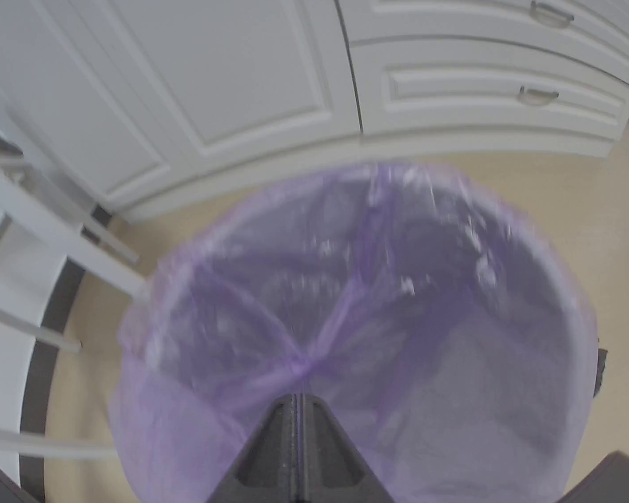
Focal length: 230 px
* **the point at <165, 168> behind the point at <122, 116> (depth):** 5.3 inches.
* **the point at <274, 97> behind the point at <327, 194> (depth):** 9.9 inches.
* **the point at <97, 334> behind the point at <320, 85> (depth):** 2.4 inches.
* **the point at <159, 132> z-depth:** 16.4 inches.
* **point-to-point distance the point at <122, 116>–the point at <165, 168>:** 6.5 inches.
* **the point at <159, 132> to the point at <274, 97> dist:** 10.5 inches.
